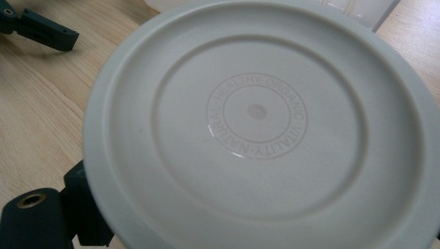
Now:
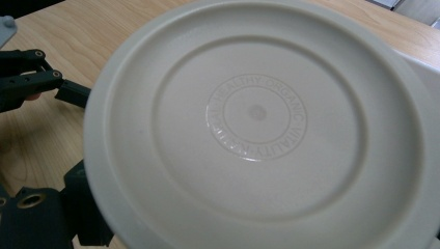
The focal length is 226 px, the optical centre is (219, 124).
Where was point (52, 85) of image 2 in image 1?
moved
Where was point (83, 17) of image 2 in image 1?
out of view
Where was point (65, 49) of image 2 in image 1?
out of view
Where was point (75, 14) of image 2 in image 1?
out of view
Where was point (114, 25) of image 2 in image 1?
out of view
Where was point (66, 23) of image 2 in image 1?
out of view
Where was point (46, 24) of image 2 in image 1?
out of view
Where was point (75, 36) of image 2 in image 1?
out of view
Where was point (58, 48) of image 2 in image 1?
out of view
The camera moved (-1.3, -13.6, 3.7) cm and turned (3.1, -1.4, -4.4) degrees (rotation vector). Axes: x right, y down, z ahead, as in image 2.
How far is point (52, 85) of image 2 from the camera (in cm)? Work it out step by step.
Match in image 1: it moved, so can't triangulate
Estimated depth ≈ 20.4 cm
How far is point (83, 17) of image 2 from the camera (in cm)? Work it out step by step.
Match in image 1: out of view, so can't triangulate
Estimated depth ≈ 33.4 cm
